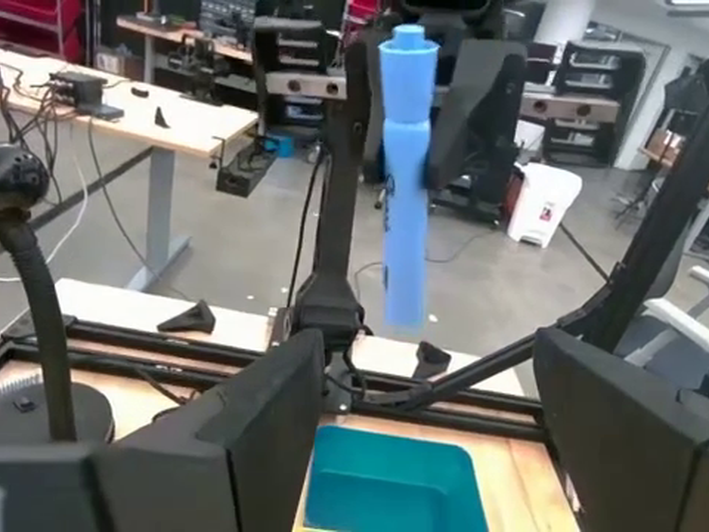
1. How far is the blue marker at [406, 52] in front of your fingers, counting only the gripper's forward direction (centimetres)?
7.0 cm
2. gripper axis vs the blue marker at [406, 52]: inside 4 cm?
No
